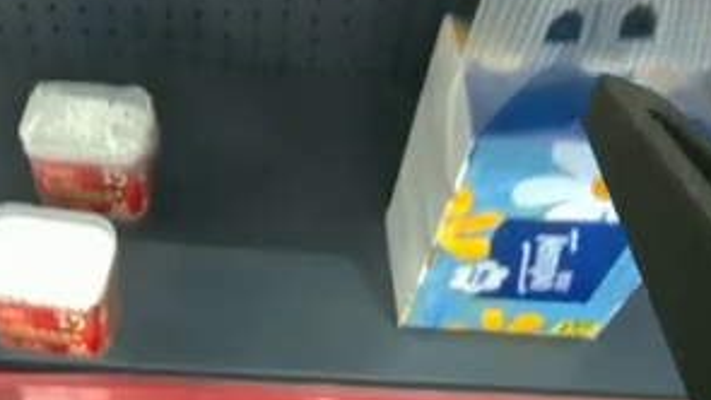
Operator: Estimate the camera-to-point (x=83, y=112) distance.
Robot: 20.8 inches
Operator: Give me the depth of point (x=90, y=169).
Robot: 20.7 inches
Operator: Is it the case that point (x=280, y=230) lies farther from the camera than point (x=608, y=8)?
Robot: Yep
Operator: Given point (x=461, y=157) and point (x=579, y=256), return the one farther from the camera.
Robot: Point (x=579, y=256)
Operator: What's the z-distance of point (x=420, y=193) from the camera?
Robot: 19.8 inches
